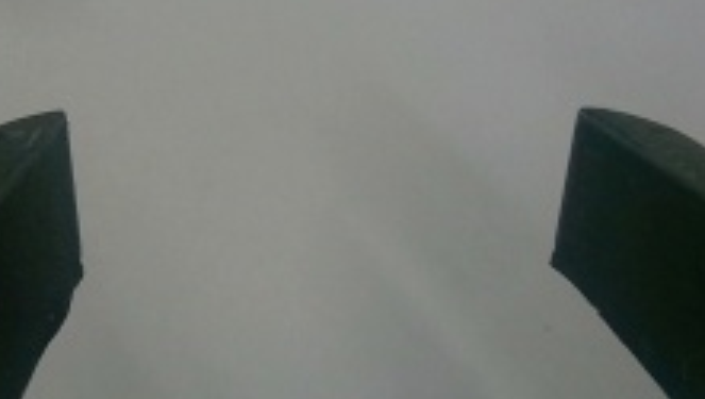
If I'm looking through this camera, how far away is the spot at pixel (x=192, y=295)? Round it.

8 inches, roughly.

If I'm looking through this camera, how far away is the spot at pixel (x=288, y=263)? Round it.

8 inches, roughly.

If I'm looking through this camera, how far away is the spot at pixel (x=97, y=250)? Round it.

8 inches, roughly.

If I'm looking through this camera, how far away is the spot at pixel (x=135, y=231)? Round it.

8 inches, roughly.

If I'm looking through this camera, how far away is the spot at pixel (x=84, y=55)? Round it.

9 inches, roughly.

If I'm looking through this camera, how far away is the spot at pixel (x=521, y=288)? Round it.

7 inches, roughly.

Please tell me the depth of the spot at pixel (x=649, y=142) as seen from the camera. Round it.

4 inches or so.

